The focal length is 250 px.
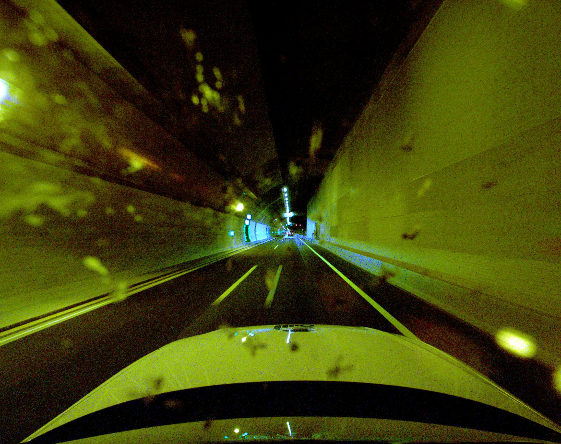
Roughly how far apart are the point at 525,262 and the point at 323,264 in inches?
330

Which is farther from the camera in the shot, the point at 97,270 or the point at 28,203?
the point at 97,270

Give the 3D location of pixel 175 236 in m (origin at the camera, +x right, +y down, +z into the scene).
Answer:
(-5.07, 0.72, 12.27)

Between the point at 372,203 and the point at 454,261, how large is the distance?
610 cm

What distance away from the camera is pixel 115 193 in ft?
26.4

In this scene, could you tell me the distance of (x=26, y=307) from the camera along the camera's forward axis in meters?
5.06

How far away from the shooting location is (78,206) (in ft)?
22.4

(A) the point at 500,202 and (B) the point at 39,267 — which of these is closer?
(A) the point at 500,202

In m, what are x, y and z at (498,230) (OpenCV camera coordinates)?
(3.92, 0.15, 4.28)

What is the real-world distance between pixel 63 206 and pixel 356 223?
12.5 meters

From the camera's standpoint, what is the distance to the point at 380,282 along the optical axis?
717 centimetres

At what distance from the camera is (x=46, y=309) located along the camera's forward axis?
4.92 metres

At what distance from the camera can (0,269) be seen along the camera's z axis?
4.96 meters

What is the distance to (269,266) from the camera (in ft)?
36.3

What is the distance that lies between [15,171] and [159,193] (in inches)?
205

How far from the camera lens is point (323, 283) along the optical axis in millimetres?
7180

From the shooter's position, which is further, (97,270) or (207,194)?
(207,194)

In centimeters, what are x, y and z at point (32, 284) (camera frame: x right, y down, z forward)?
(-524, 131, 544)

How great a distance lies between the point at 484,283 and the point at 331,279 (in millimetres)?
3961

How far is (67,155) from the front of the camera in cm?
605

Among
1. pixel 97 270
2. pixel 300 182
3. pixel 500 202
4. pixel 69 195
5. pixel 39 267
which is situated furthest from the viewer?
pixel 300 182

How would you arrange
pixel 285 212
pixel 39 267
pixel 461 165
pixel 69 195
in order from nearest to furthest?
pixel 461 165
pixel 39 267
pixel 69 195
pixel 285 212

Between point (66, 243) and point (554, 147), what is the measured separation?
9.85m
